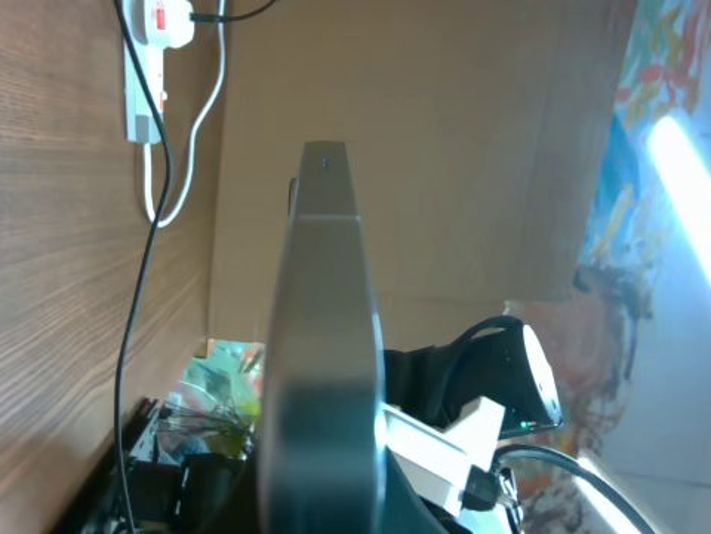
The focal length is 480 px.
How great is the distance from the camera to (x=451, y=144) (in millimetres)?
957

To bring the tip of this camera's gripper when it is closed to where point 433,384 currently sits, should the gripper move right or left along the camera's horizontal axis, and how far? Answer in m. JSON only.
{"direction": "right", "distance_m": 0.052}

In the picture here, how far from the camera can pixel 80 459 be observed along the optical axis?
0.468 meters

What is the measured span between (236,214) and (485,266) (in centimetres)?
53.8

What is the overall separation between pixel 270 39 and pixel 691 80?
8.583 feet

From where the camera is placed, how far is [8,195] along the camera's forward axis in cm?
30.6

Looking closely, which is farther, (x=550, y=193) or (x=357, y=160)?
(x=550, y=193)

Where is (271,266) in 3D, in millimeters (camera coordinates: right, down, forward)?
(-177, -2, 1001)

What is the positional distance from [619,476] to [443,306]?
2.558m

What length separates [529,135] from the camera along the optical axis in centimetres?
96.7

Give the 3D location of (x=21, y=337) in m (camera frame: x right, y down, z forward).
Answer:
(-0.250, 0.053, 0.341)

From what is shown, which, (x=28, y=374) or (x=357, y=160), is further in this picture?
(x=357, y=160)

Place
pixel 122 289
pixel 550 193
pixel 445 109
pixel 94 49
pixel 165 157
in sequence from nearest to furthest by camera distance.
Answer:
1. pixel 94 49
2. pixel 122 289
3. pixel 165 157
4. pixel 445 109
5. pixel 550 193

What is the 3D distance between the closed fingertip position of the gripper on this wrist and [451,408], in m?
0.193

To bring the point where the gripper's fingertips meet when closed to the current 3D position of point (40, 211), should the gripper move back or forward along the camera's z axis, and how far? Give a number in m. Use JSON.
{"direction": "forward", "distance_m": 0.253}

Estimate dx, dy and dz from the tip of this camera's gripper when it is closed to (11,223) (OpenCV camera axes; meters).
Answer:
(-0.230, -0.064, 0.218)

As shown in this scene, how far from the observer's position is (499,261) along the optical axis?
1054mm

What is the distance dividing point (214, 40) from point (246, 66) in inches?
4.33

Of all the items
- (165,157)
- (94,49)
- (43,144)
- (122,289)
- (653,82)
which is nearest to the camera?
(43,144)

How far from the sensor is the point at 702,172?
247.0 cm

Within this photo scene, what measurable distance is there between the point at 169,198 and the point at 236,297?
1.300 ft

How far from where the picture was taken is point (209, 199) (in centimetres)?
90.0

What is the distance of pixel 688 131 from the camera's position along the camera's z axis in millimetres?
2605

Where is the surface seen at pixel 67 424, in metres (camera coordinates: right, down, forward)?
(-0.272, 0.149, 0.433)

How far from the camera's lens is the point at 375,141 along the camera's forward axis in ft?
3.088

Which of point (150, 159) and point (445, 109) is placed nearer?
point (150, 159)

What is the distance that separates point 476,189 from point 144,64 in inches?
27.41
